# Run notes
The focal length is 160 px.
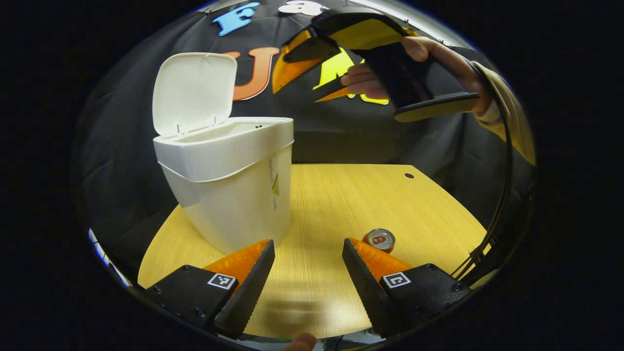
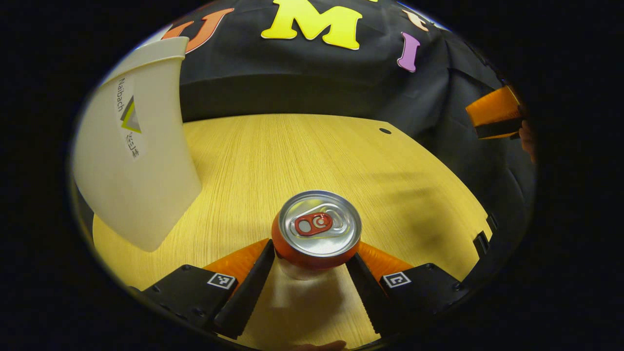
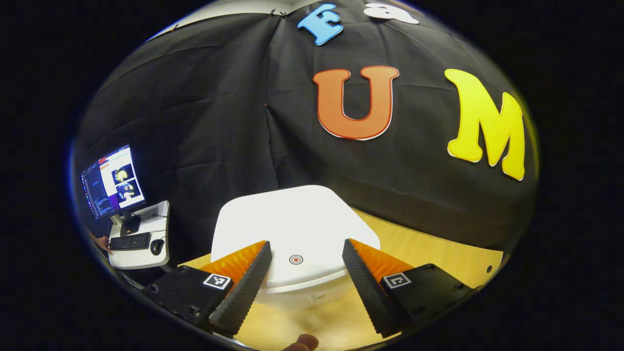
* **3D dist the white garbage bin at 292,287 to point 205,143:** 739mm.
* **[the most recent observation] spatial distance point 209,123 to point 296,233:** 694mm.
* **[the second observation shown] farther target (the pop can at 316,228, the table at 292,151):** The table.
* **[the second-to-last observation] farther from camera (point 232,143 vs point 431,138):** Point 431,138.
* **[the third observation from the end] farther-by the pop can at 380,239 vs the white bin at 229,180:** 73mm.
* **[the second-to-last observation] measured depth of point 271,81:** 381mm.
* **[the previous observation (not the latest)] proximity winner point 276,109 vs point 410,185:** Point 410,185.
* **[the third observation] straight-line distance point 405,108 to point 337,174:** 334mm.
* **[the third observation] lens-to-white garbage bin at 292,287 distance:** 109mm.
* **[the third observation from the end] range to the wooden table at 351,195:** 493mm.
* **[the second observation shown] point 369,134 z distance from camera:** 470mm.
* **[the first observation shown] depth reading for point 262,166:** 182mm.
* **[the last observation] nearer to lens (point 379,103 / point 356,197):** Point 379,103.
